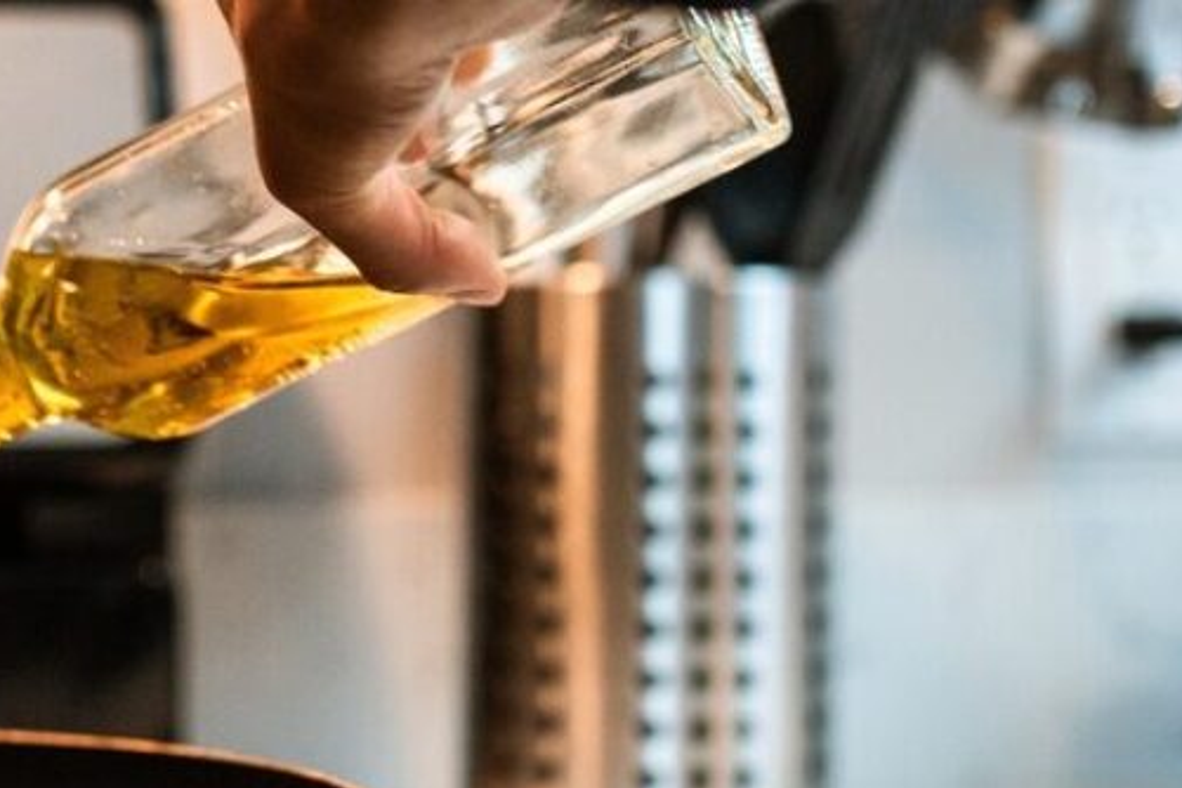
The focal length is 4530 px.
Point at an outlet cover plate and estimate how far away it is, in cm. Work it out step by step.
Position in the image: (1133, 267)
Opposite edges: (1133, 133), (1133, 454)
Size in pixels = 454 − 133 = 321 px
True size ≈ 11.6 cm
Distance from the camera = focal length × true size / size in pixels = 4530 × 11.6 / 321 = 163.7 cm
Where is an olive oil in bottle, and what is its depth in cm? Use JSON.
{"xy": [126, 352], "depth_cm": 106.5}
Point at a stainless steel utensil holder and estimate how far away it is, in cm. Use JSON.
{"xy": [654, 569], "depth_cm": 140.3}
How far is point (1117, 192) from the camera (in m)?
1.635
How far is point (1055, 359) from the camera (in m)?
1.640
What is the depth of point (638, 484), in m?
1.400
